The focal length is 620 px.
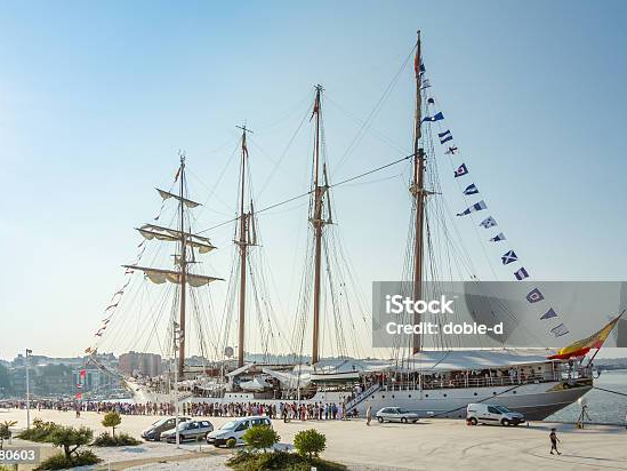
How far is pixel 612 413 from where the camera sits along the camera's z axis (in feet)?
251

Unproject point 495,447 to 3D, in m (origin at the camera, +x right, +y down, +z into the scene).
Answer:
(7.94, 9.28, 27.05)

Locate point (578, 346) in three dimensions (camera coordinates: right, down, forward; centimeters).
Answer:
(1754, 738, 4096)

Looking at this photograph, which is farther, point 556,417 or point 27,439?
point 556,417

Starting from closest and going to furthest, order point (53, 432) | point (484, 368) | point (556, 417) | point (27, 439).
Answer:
point (53, 432)
point (27, 439)
point (484, 368)
point (556, 417)

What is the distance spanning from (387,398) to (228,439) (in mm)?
18614

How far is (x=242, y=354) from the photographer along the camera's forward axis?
7169 centimetres

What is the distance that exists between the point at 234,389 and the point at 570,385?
1332 inches

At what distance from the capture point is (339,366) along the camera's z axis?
54358mm

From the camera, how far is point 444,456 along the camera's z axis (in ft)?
82.8

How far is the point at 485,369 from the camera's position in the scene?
4317 centimetres

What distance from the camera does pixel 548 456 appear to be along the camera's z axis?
2456cm

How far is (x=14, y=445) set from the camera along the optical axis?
3314cm

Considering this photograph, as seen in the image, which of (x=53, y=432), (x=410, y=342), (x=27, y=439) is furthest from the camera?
(x=410, y=342)

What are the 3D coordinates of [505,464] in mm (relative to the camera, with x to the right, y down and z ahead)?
(7165, 8557, 23092)

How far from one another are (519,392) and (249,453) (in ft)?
75.2

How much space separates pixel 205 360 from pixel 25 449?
52936 millimetres

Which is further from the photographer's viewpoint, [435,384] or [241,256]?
[241,256]

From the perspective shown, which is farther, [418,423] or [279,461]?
[418,423]

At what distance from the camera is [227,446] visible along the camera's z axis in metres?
29.7

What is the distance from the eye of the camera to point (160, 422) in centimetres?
3525

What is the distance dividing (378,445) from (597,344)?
63.9 ft

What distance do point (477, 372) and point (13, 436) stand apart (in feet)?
102
